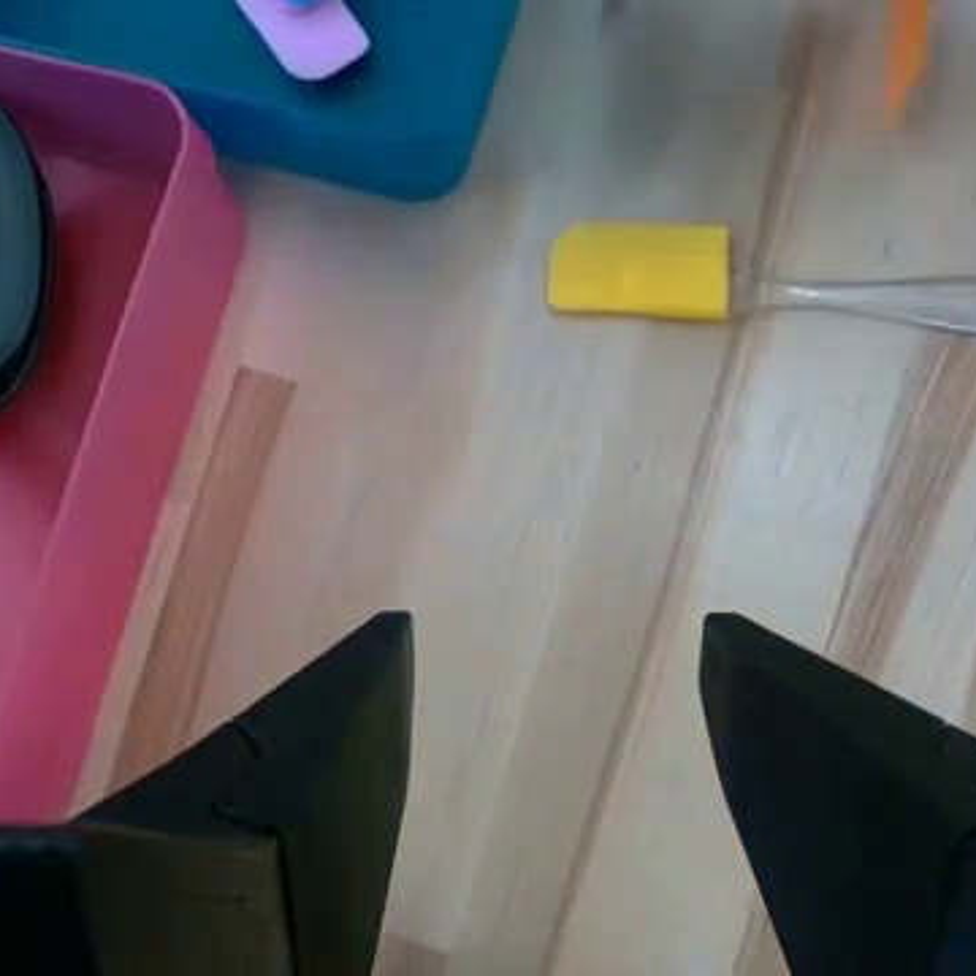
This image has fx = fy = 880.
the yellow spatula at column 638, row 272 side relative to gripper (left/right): right
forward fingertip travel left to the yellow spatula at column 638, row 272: 8 in
